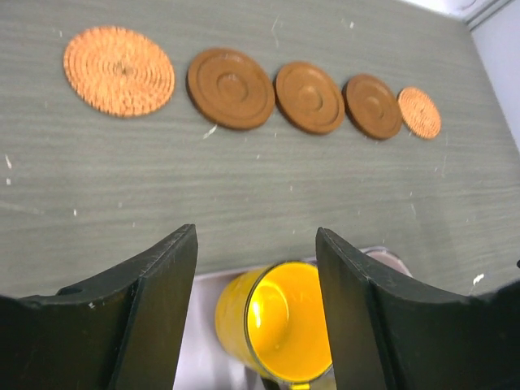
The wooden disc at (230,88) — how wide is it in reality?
107 mm
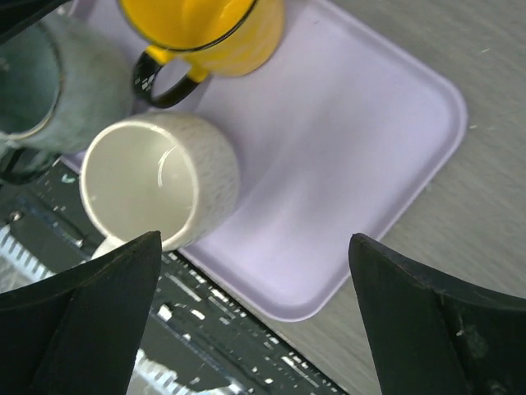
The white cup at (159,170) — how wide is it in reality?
101 mm
